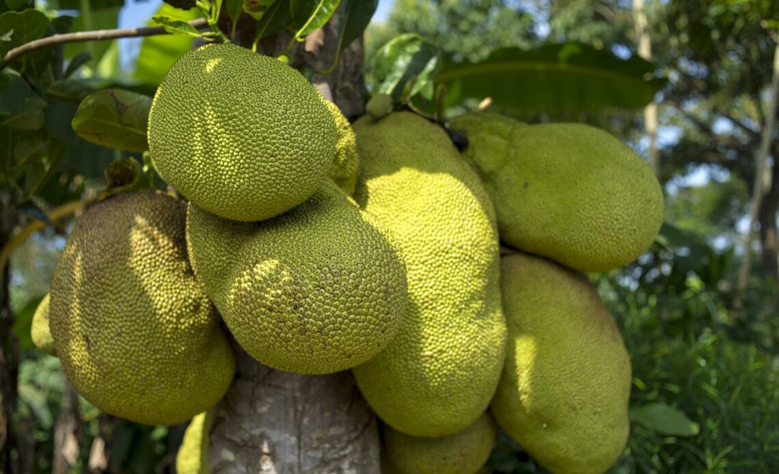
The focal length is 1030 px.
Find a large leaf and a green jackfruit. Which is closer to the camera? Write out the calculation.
Large leaf: at (554, 78), depth: about 221.3 cm
Green jackfruit: at (438, 278), depth: about 140.0 cm
Comparison: 140.0 < 221.3
Closer to the camera: green jackfruit
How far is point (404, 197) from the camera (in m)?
1.45
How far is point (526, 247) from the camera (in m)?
1.58
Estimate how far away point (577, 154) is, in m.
1.57
